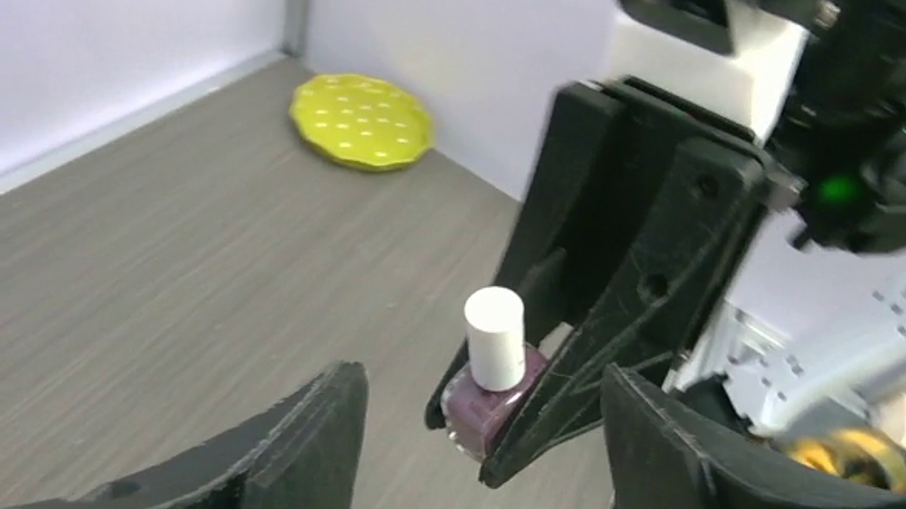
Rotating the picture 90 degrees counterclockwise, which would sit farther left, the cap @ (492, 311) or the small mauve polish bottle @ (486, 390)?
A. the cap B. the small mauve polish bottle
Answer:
A.
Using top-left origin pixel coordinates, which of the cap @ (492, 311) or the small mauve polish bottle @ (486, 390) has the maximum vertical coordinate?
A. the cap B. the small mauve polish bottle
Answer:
B.
